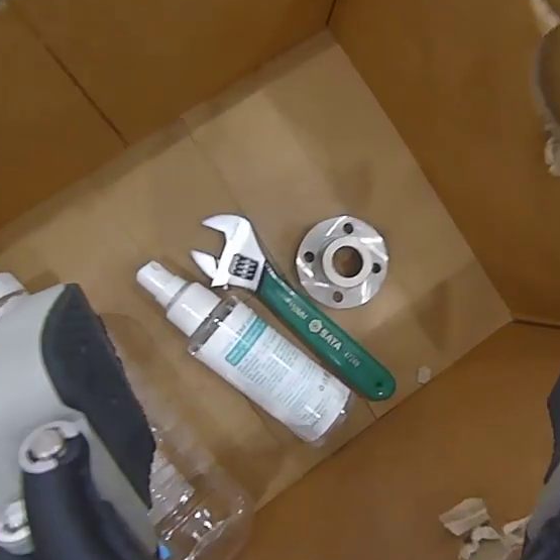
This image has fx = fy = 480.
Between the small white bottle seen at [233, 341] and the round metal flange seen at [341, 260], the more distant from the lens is the round metal flange.
